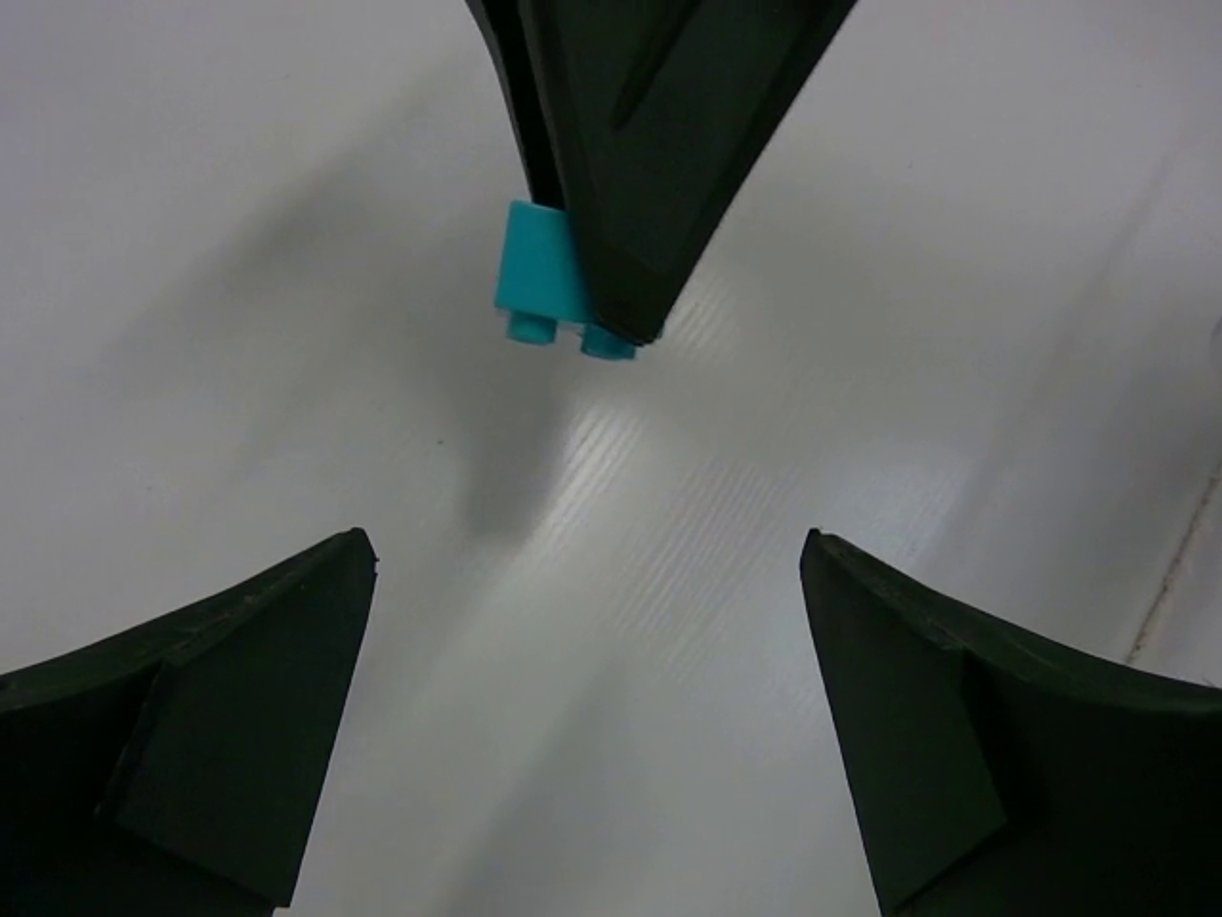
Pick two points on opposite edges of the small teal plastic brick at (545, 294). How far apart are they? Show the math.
Actual size: about 1.5 cm
Endpoints: (506, 315), (581, 276)
Apparent size = sqrt((581 - 506)^2 + (315 - 276)^2) = 85 px
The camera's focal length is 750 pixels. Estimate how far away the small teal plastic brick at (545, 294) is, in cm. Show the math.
Distance = focal length * actual size / apparent size = 750 * 1.5 / 85 = 13.2 cm
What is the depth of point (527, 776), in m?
0.307
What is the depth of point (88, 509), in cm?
29.6
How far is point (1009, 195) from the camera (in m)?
0.414
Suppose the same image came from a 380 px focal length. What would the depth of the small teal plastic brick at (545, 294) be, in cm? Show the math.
Distance = focal length * actual size / apparent size = 380 * 1.5 / 85 = 6.7 cm
